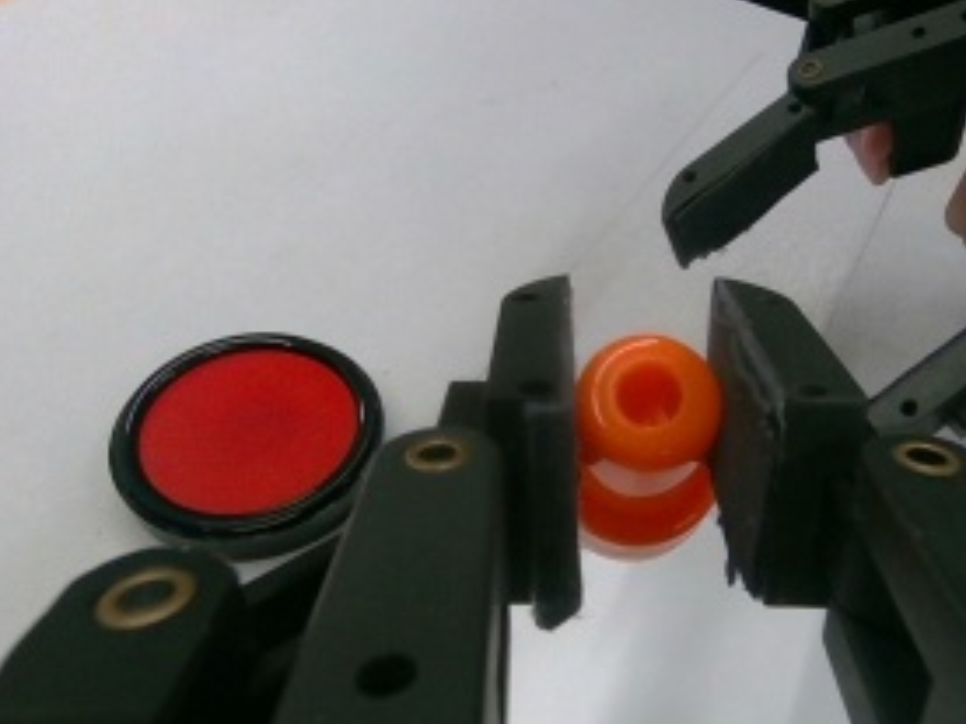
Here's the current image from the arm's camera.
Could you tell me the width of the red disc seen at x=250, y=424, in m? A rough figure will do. 0.05 metres
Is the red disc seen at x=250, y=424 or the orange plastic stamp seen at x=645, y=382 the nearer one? The orange plastic stamp
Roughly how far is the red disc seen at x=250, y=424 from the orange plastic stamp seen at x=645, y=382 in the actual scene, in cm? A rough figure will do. 14 centimetres
